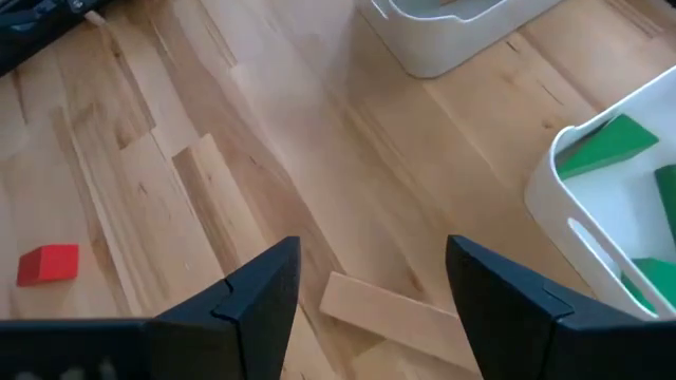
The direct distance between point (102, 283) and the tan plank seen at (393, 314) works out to 0.254 meters.
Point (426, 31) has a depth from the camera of 0.219 meters.
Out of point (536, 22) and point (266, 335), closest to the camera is point (266, 335).
